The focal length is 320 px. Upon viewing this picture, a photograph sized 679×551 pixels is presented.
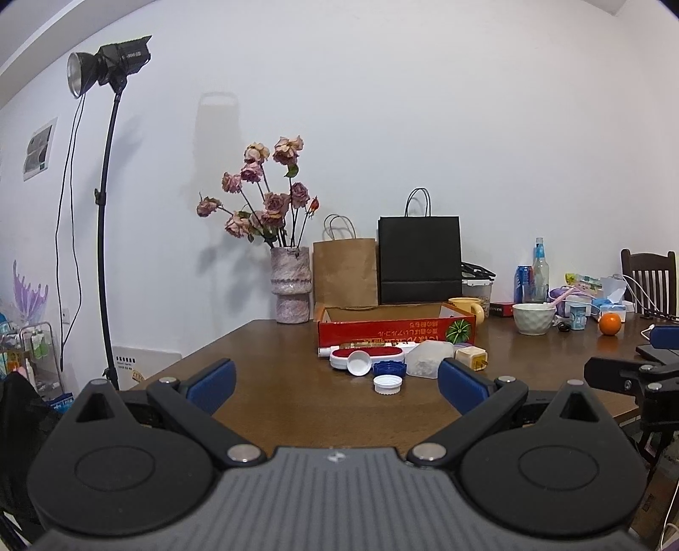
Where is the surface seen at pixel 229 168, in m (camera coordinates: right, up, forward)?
(-0.407, 0.425, 1.081)

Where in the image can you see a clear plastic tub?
[427,360]

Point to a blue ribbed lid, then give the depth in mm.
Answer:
[388, 368], 484 mm

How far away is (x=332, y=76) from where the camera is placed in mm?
1024

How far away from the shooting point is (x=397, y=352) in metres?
0.548

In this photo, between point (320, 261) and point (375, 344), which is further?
point (320, 261)

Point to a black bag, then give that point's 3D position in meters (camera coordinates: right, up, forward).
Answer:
[419,259], at (0.242, 0.072, 0.935)

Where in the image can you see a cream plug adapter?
(471, 358)

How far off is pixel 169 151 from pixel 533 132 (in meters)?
1.471

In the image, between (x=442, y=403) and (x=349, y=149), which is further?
(x=349, y=149)

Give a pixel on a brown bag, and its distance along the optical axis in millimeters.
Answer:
(345, 271), 1004 millimeters

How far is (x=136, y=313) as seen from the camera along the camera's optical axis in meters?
1.157

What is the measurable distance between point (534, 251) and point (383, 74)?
2.857ft

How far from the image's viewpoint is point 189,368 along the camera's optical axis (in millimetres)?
540

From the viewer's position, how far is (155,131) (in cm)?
109.9

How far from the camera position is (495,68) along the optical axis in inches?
37.75

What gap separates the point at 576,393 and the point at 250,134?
1.223m

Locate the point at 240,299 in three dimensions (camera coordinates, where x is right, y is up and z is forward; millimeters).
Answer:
(-356, -60, 1110)

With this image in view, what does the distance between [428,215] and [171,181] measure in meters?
0.996

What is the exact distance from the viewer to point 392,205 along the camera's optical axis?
1040 mm

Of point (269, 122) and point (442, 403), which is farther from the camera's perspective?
point (269, 122)

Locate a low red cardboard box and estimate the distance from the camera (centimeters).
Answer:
(395,333), 61.7 centimeters

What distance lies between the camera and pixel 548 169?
0.972 meters
